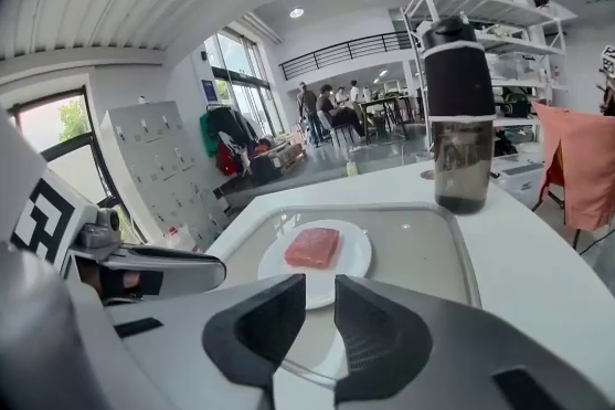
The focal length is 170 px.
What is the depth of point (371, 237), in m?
0.224
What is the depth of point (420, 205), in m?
0.248
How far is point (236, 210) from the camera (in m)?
2.341
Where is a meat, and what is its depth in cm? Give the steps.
Position in the image: (314, 245)
Edge pixels: (289, 245), (337, 250)
Size in the image = √((337 - 289)² + (250 - 245)²) = 48 px
Actual size ≈ 6.4 cm
Distance from the camera = focal length · actual size / size in the image = 170 · 6.4 / 48 = 22.7 cm
